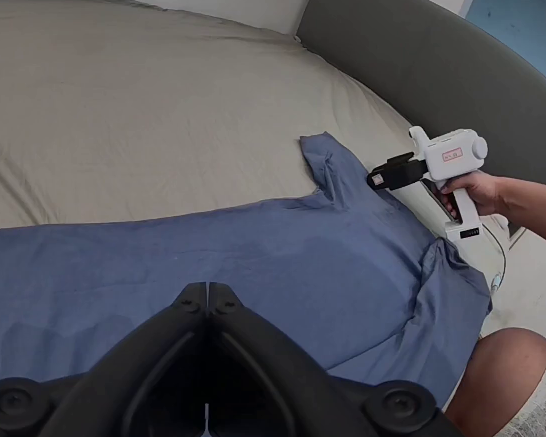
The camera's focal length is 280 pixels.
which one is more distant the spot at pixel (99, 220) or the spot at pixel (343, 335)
The spot at pixel (343, 335).
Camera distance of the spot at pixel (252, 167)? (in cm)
41.6cm.
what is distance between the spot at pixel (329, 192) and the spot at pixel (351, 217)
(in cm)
5.4cm.
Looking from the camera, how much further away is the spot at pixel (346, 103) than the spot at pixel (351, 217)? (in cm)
41.4cm.
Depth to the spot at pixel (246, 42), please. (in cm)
93.0cm.
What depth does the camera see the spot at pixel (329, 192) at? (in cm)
45.9cm.
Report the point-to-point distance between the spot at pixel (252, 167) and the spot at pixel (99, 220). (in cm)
23.5cm.
